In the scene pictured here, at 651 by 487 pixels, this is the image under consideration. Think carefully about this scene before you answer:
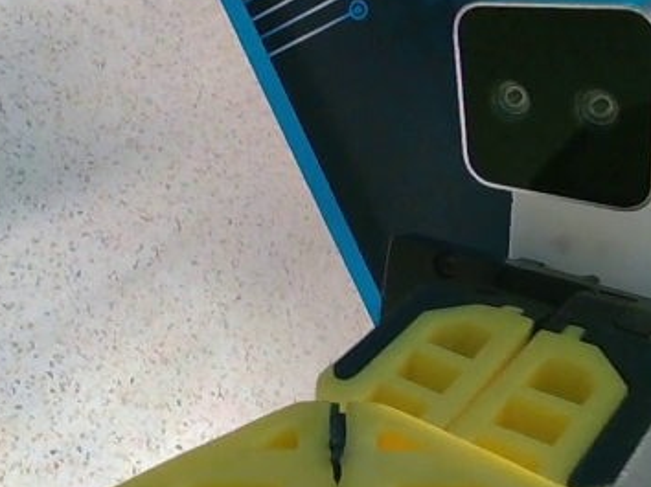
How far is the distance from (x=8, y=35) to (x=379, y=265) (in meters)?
0.420

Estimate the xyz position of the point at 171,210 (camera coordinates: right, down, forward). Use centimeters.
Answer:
(-9.3, -2.1, 43.7)

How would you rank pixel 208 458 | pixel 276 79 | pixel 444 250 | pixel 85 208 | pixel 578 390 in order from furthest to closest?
1. pixel 276 79
2. pixel 85 208
3. pixel 444 250
4. pixel 578 390
5. pixel 208 458

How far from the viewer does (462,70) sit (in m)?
0.150

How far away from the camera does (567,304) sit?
0.139 meters

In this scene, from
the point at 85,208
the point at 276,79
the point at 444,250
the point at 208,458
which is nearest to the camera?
the point at 208,458

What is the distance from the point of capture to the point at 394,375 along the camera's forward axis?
0.418ft

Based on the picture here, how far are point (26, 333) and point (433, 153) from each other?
0.424 m

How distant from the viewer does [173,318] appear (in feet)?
1.326

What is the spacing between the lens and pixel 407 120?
0.647m

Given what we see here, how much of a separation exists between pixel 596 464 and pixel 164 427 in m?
0.297

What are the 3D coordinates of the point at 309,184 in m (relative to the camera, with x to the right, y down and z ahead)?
(-0.014, -0.054, 0.644)

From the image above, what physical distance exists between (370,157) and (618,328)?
0.545 m

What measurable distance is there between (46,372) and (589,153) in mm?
258

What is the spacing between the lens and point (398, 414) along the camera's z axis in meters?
0.087

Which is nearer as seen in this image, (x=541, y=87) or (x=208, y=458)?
(x=208, y=458)

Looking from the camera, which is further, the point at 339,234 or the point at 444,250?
the point at 339,234

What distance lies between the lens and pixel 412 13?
0.616 meters

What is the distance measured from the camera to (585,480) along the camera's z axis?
103 mm

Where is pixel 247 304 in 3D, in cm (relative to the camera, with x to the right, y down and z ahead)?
(-5.1, 3.9, 47.5)

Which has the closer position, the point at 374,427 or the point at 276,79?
the point at 374,427

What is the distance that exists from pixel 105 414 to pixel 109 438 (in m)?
0.011

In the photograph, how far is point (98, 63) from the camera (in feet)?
1.378
